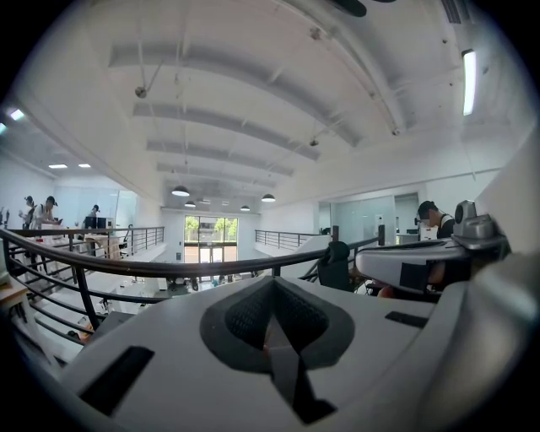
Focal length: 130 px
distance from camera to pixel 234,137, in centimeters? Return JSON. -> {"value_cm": 336.6}
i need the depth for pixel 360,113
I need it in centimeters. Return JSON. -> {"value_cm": 200.8}
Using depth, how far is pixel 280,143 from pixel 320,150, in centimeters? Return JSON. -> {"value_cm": 142.3}
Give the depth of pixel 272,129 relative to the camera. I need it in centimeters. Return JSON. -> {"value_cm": 309.6}
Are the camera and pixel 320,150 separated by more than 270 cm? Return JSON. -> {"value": true}
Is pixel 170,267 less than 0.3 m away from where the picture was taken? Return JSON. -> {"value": false}
